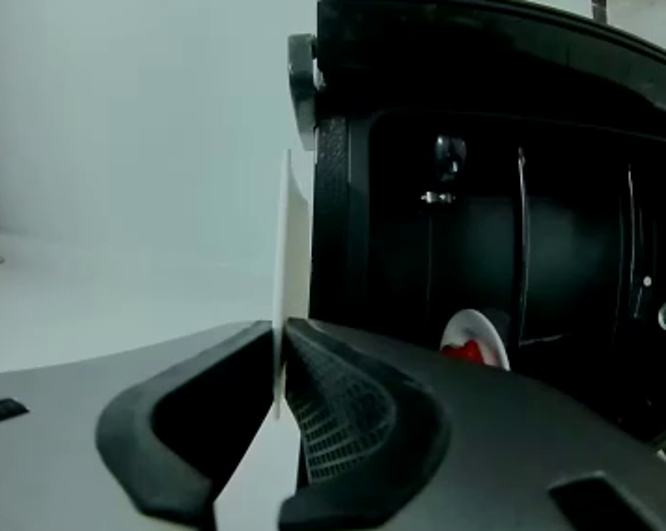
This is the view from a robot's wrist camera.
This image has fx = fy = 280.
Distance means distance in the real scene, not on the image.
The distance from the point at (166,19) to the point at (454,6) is 831 millimeters.
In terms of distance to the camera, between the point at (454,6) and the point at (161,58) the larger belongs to the point at (161,58).
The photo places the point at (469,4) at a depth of 100 millimeters.
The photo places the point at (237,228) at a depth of 844 millimeters.
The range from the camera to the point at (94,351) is 732 millimeters.
